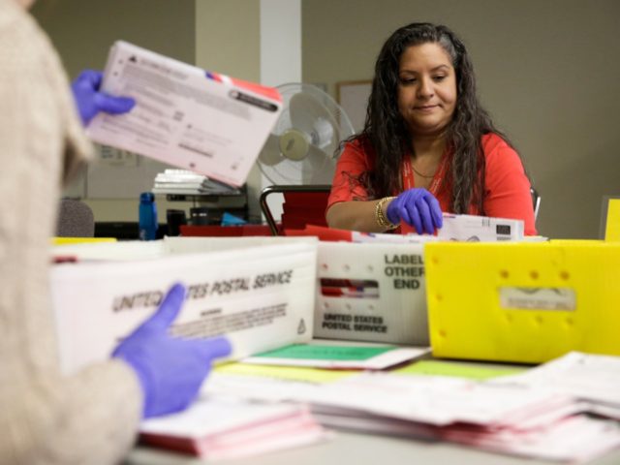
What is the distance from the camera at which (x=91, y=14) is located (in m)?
6.30

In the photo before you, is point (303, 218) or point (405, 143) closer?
point (405, 143)

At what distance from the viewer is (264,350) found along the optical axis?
125cm

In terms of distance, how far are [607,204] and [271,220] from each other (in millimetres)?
1476

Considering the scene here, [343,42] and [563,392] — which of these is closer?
[563,392]

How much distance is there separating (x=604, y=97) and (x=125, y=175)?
339 cm

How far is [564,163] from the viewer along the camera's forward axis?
4.86 m

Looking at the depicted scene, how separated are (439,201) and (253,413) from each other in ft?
5.08

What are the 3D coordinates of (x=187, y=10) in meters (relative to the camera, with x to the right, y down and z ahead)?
(-0.87, -1.57, 6.00)

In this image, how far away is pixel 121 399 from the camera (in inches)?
30.2

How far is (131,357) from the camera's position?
2.82 feet

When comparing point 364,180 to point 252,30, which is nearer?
point 364,180

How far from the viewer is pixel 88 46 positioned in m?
6.33

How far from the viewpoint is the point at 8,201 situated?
2.32 ft

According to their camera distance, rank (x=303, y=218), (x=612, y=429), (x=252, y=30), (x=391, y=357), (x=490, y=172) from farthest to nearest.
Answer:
1. (x=252, y=30)
2. (x=303, y=218)
3. (x=490, y=172)
4. (x=391, y=357)
5. (x=612, y=429)

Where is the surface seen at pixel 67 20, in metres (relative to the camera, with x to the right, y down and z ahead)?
(-1.82, -1.59, 6.39)

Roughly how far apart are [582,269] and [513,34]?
408cm

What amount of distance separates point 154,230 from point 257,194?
0.81 metres

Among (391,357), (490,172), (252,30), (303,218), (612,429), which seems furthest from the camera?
(252,30)

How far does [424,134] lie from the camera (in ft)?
8.06

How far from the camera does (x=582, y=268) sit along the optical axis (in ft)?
3.78

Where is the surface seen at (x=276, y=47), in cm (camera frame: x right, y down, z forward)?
(-19, -104, 481)

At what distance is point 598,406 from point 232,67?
4.05 metres
